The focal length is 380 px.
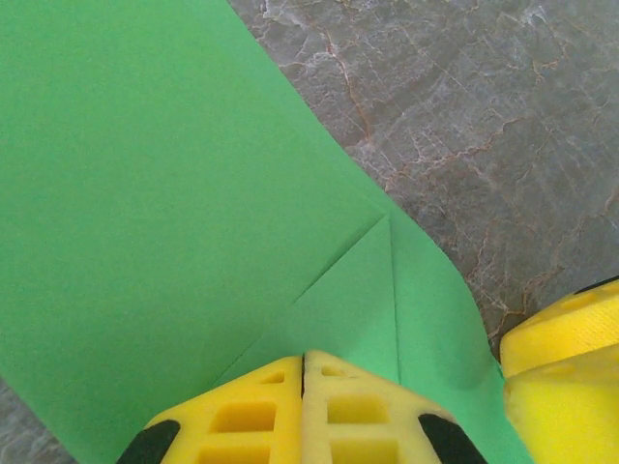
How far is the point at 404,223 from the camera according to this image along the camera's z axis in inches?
4.77

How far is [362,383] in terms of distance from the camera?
2.93 inches

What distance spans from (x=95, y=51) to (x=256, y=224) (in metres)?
0.062

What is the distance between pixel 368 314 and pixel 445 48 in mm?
117

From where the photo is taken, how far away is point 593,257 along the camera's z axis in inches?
6.10

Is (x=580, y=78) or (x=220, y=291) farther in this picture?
(x=580, y=78)

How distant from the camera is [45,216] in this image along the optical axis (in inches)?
3.33

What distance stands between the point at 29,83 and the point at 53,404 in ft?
0.243

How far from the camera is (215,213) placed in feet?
0.326

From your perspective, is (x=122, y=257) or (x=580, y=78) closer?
(x=122, y=257)

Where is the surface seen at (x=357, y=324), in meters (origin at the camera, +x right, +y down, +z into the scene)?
(0.015, 0.025, 0.105)

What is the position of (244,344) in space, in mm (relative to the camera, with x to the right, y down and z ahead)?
(-15, 27, 93)

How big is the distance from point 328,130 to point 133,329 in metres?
0.080

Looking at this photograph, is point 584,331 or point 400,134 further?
point 400,134

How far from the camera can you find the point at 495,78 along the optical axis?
16.3 centimetres

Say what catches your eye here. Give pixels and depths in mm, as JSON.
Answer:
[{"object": "folded paper", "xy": [145, 193], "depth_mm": 94}]

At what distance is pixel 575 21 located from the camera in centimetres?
20.5

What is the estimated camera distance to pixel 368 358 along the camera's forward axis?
0.340ft
